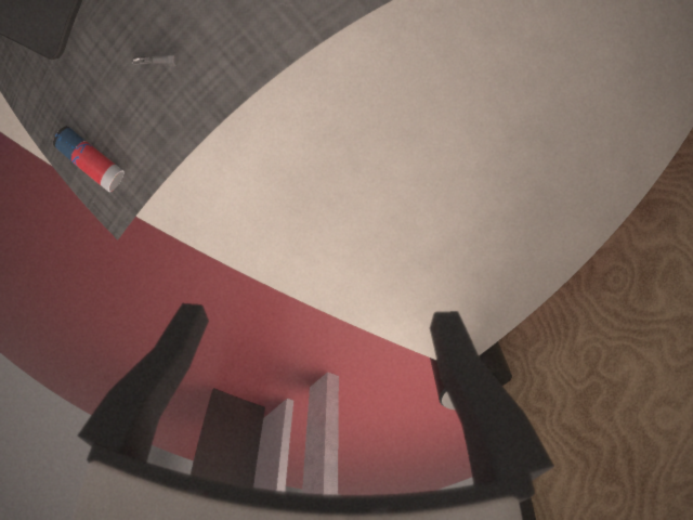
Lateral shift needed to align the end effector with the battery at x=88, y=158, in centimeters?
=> 16.8 cm to the left
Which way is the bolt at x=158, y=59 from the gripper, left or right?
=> left
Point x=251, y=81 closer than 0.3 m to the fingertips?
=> yes
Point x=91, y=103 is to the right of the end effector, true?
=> no
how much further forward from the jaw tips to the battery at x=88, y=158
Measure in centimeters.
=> about 9.2 cm
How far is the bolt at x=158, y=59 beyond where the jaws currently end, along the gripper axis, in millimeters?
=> about 103 mm
